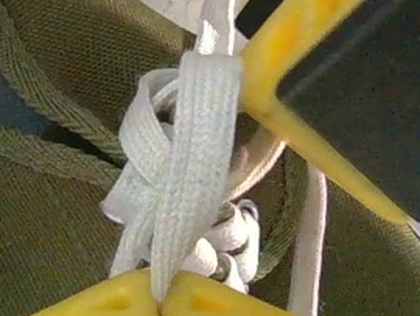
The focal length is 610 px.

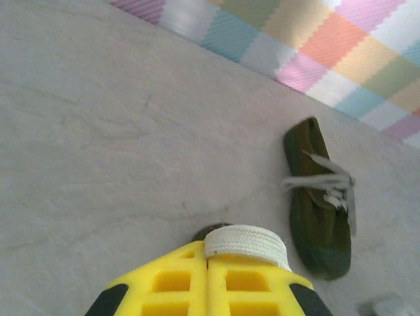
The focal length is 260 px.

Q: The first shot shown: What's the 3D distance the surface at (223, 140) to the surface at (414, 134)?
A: Approx. 0.026 m.
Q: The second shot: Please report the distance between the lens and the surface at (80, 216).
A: Approx. 0.273 m.
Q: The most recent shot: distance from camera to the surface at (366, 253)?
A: Approx. 0.441 m.
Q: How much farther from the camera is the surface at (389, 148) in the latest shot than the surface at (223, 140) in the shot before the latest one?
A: 0.569 m.
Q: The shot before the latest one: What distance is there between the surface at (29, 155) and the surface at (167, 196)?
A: Approx. 0.058 m.
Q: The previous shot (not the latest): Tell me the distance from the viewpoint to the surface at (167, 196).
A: Approx. 0.086 m.
